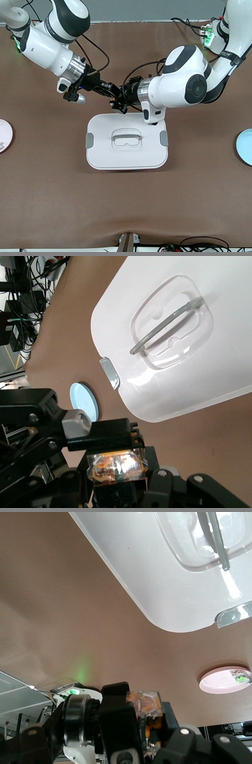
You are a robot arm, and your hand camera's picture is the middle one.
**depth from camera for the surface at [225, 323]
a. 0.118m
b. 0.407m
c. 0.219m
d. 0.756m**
c.

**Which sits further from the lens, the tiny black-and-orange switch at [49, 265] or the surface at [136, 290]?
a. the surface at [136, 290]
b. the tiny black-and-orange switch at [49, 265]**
b.

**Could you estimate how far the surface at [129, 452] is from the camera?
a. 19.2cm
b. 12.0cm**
b.

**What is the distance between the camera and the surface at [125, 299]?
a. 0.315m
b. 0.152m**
a.

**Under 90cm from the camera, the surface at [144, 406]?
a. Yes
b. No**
a.

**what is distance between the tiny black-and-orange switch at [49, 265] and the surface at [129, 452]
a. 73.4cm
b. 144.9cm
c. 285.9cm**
a.

